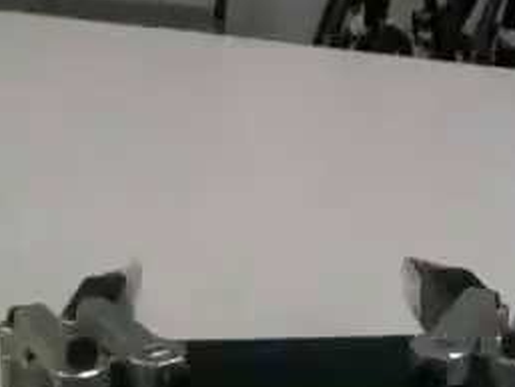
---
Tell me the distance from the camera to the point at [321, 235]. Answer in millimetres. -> 356 millimeters
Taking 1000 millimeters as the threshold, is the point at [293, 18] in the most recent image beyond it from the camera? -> yes
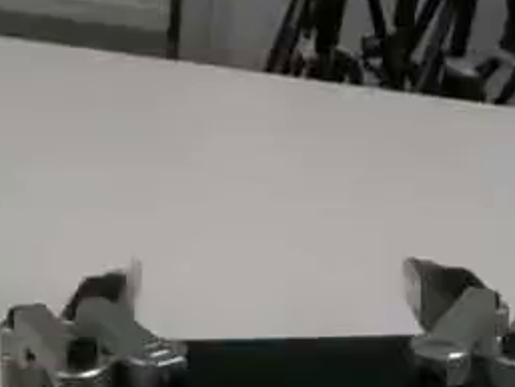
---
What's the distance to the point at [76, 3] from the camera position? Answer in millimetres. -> 1060 millimeters
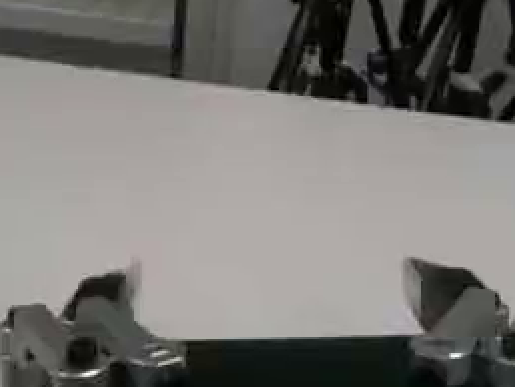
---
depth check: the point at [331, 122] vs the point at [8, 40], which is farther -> the point at [8, 40]
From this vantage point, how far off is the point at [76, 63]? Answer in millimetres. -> 1454 millimeters
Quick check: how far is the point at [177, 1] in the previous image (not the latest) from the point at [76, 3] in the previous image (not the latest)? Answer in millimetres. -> 199 millimeters
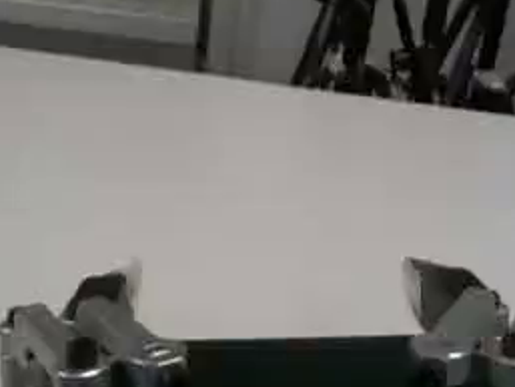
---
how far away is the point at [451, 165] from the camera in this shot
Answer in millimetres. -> 521 millimeters
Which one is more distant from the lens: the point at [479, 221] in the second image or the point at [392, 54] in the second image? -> the point at [392, 54] in the second image
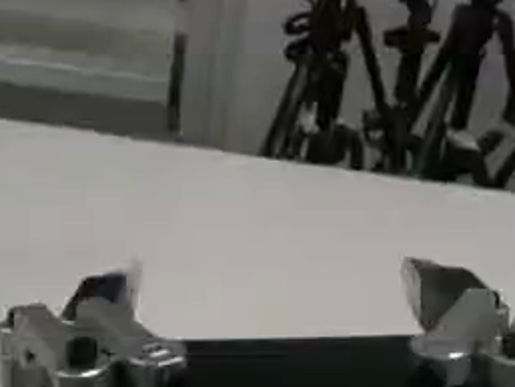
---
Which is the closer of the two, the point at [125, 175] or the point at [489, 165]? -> the point at [125, 175]
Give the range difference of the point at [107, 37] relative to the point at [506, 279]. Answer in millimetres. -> 847 millimeters
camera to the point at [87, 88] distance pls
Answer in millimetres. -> 1096 millimeters
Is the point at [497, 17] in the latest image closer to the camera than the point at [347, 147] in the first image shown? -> no
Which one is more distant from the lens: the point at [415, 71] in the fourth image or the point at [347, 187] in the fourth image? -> the point at [415, 71] in the fourth image
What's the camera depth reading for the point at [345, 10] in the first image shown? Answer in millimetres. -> 1152 millimeters
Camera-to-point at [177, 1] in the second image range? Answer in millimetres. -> 967 millimeters
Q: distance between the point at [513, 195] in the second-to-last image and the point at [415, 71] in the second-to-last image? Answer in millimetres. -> 768 millimeters
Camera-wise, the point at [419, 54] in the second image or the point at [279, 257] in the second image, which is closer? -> the point at [279, 257] in the second image
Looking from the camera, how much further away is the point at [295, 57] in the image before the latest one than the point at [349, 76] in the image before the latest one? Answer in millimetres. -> 467 millimeters
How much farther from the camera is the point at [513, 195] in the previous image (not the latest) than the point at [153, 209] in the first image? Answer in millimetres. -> 120 millimeters
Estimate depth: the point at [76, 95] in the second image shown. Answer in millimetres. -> 544 millimeters
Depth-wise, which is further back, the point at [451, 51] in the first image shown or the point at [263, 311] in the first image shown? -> the point at [451, 51] in the first image shown
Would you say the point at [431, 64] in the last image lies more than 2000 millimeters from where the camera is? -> no
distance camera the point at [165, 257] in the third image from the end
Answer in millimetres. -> 378 millimeters
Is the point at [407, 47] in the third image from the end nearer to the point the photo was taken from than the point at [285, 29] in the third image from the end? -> yes
